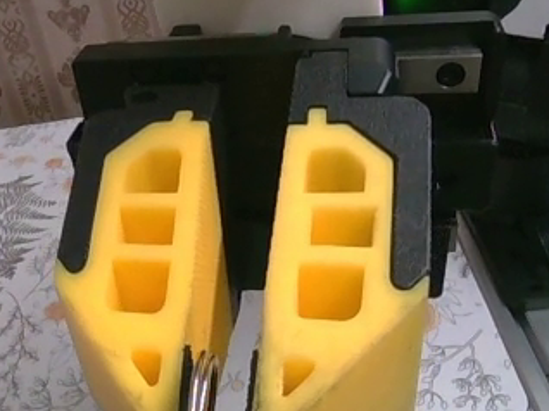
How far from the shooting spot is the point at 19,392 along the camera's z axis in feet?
1.398

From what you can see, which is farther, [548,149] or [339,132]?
[548,149]

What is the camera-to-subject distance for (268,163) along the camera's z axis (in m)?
0.159

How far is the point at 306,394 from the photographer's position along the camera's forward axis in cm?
9.9

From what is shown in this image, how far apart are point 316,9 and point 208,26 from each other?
0.026m

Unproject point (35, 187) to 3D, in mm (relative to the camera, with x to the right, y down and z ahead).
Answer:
(-232, -18, 629)

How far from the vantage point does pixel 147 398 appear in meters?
0.101

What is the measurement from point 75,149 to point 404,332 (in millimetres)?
93

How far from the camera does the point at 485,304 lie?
460mm

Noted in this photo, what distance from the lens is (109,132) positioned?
0.132m

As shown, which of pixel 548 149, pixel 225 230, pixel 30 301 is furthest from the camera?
pixel 30 301

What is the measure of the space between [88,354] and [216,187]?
0.141 feet

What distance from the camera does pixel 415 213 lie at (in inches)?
4.54

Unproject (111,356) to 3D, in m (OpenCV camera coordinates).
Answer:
(-0.026, 0.024, 0.105)

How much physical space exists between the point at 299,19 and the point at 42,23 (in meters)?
0.648

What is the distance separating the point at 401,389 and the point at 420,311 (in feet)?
0.052

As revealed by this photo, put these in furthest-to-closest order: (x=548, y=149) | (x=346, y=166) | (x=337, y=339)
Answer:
(x=548, y=149), (x=346, y=166), (x=337, y=339)

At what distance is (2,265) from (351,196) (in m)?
0.485

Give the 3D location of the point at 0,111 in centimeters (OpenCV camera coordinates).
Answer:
(-33.4, -11.6, 78.8)

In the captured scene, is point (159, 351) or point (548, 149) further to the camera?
point (548, 149)

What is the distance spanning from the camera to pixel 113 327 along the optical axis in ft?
0.352

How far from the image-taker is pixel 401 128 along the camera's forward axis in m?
0.126

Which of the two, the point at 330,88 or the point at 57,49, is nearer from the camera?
the point at 330,88
